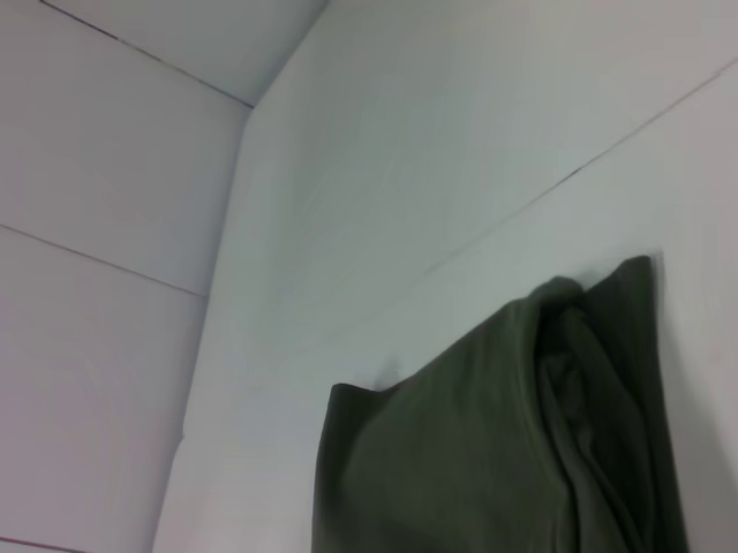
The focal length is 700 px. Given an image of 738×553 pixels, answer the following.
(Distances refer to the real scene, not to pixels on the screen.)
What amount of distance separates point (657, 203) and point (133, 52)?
100.4cm

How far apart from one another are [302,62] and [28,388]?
0.591m

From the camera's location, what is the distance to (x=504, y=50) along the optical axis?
55.1 cm

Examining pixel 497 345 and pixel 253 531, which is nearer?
pixel 497 345

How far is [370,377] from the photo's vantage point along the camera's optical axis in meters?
0.552

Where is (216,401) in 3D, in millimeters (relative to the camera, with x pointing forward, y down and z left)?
(859, 150, 195)

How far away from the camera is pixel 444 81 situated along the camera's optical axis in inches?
24.55

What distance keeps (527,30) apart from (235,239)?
61.3cm

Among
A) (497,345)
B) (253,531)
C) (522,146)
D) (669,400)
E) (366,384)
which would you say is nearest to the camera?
(669,400)

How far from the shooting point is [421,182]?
59.3 centimetres

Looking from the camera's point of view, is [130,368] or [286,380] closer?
[286,380]

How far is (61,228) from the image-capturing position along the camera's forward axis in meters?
0.977

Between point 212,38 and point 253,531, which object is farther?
point 212,38

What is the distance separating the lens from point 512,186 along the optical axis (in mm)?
478

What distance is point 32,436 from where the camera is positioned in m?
0.862

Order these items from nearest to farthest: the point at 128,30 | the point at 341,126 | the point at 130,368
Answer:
the point at 341,126 < the point at 130,368 < the point at 128,30

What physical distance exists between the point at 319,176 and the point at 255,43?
0.418m

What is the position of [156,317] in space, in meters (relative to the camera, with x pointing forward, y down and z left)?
(1.003, 0.054, 0.314)

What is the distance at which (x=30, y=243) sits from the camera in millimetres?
946

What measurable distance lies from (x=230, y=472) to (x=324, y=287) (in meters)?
0.226

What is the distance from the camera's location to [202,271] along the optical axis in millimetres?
1073

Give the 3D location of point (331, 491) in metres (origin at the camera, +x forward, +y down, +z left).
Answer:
(0.474, 0.144, 0.030)

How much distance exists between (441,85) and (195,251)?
57.6 centimetres
